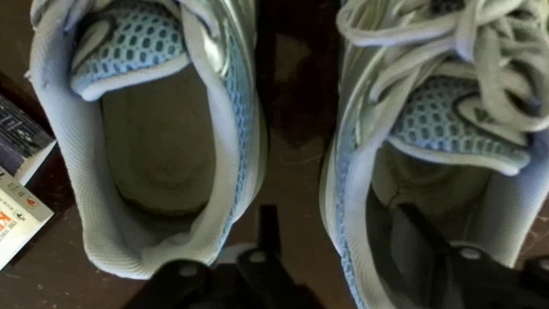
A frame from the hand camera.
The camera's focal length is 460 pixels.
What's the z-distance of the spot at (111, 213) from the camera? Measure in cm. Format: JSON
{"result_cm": 19}
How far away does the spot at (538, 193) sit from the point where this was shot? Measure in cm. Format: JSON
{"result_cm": 15}
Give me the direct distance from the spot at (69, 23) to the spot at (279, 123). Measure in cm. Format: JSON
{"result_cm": 13}
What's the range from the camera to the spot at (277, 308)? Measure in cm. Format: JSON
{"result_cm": 9}
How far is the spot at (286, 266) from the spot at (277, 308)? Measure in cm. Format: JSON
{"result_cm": 19}
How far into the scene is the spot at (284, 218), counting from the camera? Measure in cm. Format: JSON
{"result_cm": 28}
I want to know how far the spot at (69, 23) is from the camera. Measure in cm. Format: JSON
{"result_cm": 14}
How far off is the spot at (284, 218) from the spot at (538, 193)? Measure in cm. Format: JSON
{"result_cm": 15}
